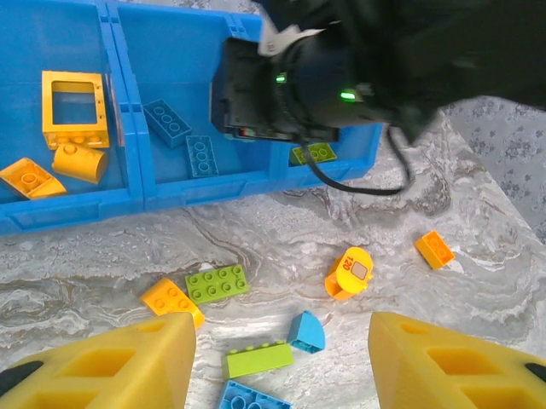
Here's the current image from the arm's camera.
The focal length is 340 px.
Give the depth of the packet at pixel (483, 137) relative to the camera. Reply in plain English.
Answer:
This image doesn't seem to have a packet in it.
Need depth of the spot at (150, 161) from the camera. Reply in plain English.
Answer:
319 mm from the camera.
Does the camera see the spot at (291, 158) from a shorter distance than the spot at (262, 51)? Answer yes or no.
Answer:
No.
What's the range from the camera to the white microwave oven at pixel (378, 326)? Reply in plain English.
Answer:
I'd need a view that shows the white microwave oven, and this one doesn't.
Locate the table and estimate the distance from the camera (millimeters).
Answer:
(281, 230), 431 mm
